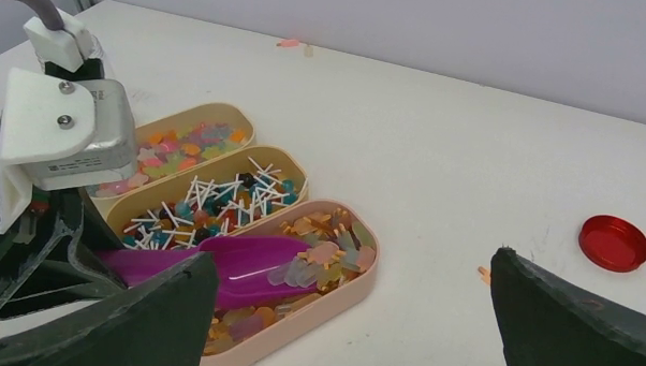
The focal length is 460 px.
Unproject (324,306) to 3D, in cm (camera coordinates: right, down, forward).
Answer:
(0.2, 10.1, 37.4)

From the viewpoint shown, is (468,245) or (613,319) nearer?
(613,319)

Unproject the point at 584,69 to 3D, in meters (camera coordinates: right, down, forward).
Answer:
(0.337, -0.147, 0.578)

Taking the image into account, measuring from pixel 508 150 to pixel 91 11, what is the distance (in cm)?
75.9

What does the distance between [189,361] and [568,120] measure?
604mm

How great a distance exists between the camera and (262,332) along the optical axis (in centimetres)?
34.8

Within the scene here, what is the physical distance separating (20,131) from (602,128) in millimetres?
619

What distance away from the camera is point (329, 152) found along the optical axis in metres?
0.560

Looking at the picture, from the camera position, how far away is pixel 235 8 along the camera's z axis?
2.558 feet

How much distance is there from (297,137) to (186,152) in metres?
0.134

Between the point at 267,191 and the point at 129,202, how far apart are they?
0.132 meters

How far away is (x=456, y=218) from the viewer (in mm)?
477

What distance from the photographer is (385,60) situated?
0.709m

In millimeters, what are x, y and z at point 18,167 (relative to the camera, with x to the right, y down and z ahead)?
(-122, -6, 195)

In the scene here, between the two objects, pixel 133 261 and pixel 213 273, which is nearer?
pixel 213 273

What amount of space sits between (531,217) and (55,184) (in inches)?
16.99

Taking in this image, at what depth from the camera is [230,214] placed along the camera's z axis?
1.527ft

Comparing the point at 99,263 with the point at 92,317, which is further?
the point at 99,263

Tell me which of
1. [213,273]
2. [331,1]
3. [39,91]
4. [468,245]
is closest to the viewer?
[213,273]

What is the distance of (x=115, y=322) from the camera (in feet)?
0.293

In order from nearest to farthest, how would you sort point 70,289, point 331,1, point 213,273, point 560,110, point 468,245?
1. point 213,273
2. point 70,289
3. point 468,245
4. point 560,110
5. point 331,1

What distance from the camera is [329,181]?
524 millimetres

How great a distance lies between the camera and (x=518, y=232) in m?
0.461
